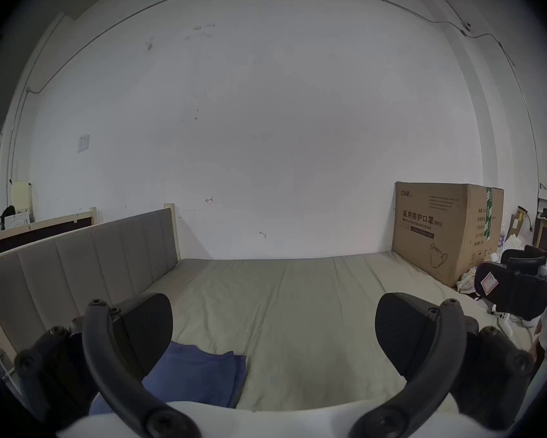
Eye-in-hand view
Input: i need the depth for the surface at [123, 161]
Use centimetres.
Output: about 102.9 cm
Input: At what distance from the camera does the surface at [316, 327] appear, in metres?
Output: about 0.522 m
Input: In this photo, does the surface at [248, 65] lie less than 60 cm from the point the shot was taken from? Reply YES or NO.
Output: NO
